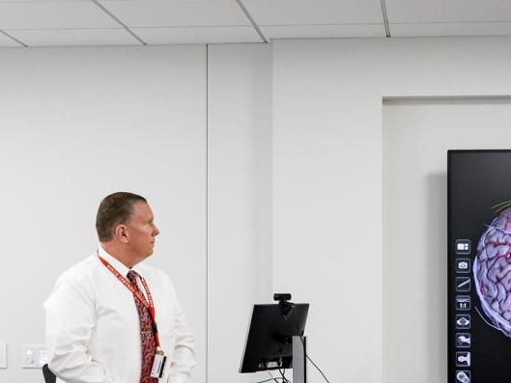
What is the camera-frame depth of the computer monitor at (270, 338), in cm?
381.6
